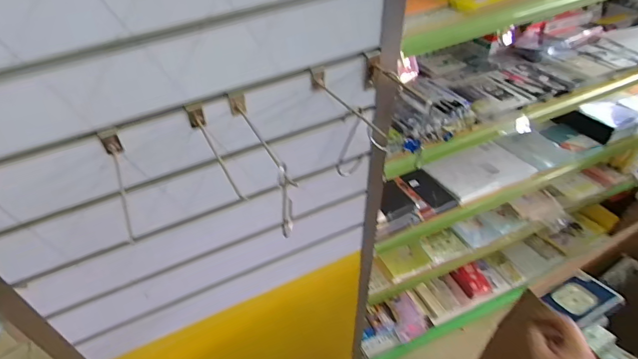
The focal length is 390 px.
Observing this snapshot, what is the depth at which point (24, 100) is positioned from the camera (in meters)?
0.404

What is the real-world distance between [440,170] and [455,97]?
340 mm

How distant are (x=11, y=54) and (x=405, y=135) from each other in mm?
683

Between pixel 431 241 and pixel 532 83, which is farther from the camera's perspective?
pixel 431 241

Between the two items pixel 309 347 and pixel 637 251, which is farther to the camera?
pixel 309 347

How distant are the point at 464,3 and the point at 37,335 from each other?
3.061 ft

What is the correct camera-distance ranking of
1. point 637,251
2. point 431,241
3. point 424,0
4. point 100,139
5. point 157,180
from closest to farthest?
point 100,139, point 157,180, point 424,0, point 637,251, point 431,241

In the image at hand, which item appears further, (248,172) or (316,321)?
(316,321)

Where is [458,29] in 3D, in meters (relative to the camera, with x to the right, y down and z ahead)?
(0.378, -0.413, 1.113)

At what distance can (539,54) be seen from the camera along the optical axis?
1.098 metres

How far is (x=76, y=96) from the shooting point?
0.428 metres

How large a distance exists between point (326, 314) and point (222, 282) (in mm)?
634

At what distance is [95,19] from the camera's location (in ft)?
1.293

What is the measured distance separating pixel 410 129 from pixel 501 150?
0.540m

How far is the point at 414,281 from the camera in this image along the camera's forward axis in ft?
4.054

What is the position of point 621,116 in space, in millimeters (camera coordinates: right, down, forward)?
(898, -187, 1263)

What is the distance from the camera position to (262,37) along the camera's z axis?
510 millimetres

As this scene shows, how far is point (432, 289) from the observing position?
1508 millimetres

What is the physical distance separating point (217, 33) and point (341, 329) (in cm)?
112.5

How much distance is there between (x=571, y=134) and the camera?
1.258 meters

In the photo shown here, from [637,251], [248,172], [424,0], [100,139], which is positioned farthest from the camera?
[637,251]

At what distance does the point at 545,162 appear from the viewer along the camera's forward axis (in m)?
1.226

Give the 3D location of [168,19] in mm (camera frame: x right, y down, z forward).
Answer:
(-174, -183, 430)
